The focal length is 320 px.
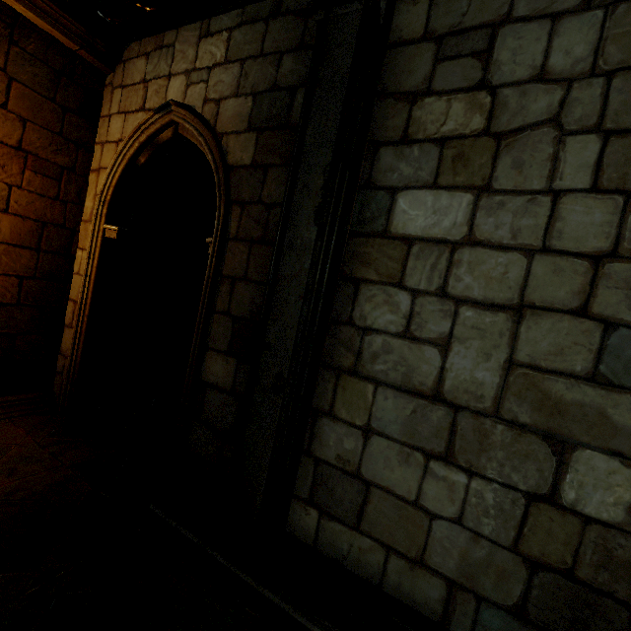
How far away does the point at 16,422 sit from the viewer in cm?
378

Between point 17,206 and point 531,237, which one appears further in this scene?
point 17,206

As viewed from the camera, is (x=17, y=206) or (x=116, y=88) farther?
(x=116, y=88)

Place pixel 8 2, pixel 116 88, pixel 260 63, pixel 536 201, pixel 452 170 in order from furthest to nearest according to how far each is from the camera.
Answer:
1. pixel 116 88
2. pixel 8 2
3. pixel 260 63
4. pixel 452 170
5. pixel 536 201

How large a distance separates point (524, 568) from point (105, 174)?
217 inches

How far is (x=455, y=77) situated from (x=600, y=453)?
8.43 ft

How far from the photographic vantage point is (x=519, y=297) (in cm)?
199

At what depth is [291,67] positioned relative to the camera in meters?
2.83

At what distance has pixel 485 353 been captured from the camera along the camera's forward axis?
2053 millimetres

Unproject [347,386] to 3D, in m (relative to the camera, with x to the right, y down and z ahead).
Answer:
(0.25, 0.56, 2.47)

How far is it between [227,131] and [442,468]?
3513 millimetres

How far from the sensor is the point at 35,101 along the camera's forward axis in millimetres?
3633

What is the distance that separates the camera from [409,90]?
2.37 metres

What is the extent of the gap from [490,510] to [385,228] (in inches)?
79.8

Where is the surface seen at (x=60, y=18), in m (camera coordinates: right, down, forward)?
(-2.84, -3.31, 3.51)

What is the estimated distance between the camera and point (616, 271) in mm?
1782

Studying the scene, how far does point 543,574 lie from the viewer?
1.86 meters

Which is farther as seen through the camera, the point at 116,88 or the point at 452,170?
the point at 116,88

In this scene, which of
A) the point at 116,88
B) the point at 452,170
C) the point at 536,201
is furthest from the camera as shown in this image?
the point at 116,88

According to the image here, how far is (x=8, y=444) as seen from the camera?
11.0 ft

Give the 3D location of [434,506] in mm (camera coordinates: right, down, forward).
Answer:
(807, 1296, 2143)

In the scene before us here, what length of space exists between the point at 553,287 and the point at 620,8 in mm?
1654

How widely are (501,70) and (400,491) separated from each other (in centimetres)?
296
